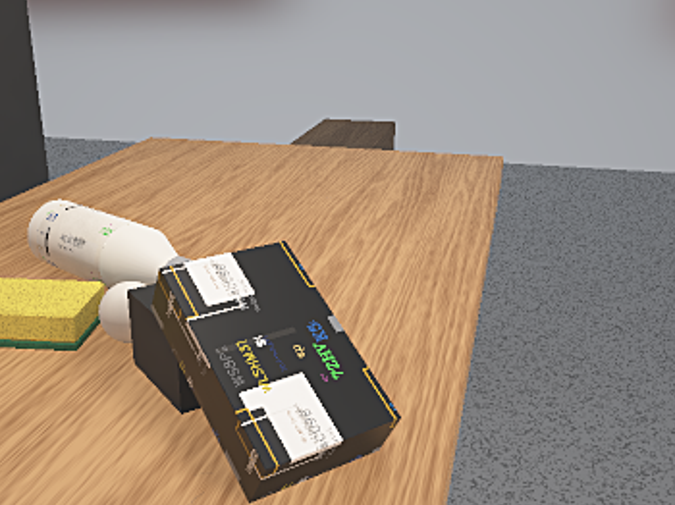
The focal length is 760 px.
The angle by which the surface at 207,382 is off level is 89°.
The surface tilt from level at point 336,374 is 30°.
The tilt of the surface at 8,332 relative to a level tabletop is 89°.
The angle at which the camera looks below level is 20°.
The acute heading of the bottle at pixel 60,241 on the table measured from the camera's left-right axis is 38°.
